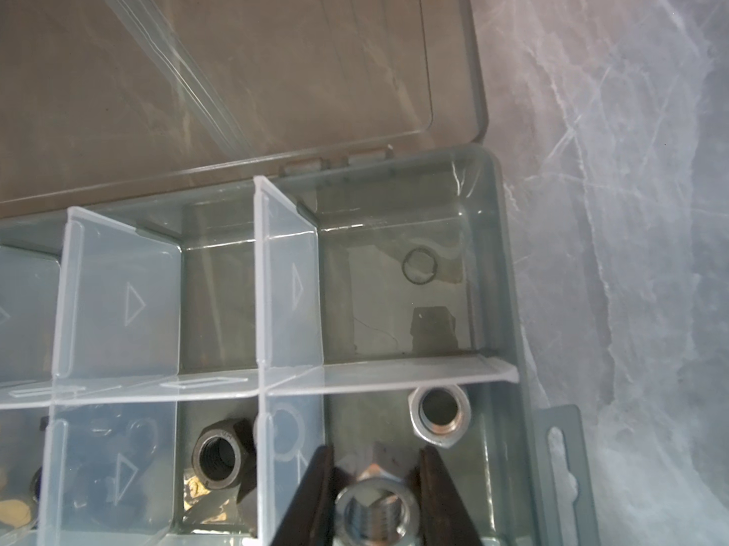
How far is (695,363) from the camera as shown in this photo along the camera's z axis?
0.409 ft

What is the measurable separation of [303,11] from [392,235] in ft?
0.423

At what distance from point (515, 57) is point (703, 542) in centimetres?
19.9

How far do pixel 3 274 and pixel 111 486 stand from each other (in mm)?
110

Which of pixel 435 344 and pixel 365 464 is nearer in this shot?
pixel 365 464

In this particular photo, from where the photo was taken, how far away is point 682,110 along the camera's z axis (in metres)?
0.138

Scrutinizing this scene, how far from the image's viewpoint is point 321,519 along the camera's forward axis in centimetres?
6.9

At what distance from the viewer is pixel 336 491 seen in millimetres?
89

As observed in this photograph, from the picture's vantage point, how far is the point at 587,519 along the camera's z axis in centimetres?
9.2

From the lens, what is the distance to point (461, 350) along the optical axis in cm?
14.2

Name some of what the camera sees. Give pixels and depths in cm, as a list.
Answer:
- black nut (219, 459): 15.0 cm
- silver nut (376, 516): 8.9 cm

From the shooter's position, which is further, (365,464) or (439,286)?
(439,286)

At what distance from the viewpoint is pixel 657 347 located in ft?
0.421

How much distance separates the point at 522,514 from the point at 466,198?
109mm

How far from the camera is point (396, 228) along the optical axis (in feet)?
0.506

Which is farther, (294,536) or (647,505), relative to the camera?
(647,505)

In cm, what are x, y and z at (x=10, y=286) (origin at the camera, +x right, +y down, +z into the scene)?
(-16.7, 0.6, 16.5)

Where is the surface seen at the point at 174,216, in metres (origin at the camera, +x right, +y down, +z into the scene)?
(-0.079, -0.022, 0.144)
